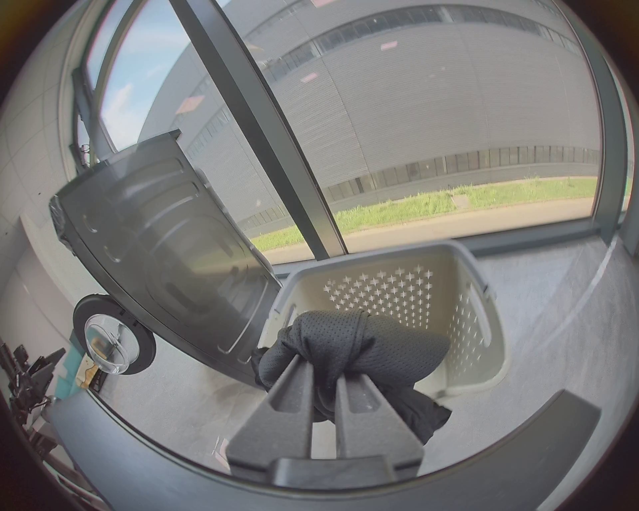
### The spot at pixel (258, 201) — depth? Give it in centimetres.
Around 80.2 cm.

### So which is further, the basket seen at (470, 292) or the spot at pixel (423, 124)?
The spot at pixel (423, 124) is the more distant one.

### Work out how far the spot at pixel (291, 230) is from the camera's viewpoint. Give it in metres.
The spot at pixel (291, 230) sits about 0.853 m away.

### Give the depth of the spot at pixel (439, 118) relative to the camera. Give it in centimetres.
Looks like 38.3 cm.

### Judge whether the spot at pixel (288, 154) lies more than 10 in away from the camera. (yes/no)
Yes

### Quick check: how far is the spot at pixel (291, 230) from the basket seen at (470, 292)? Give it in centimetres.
I'd say 76.2 cm.

